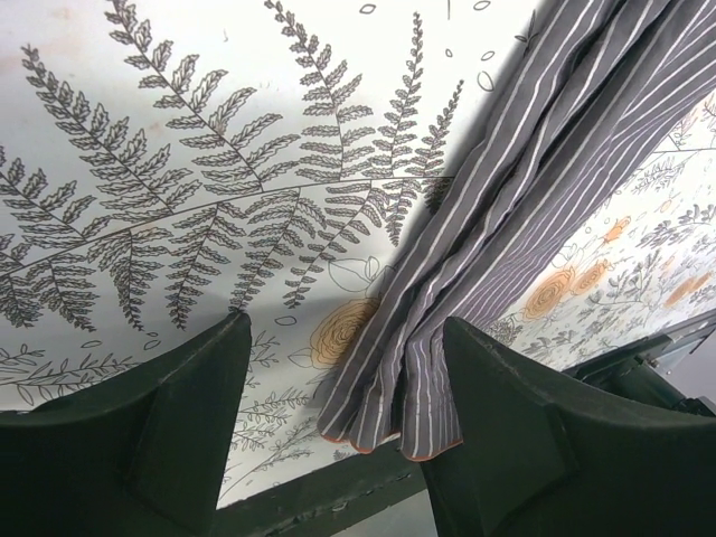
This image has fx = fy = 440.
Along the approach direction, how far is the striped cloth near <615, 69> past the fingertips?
2.7 inches
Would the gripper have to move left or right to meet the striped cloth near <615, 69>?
right
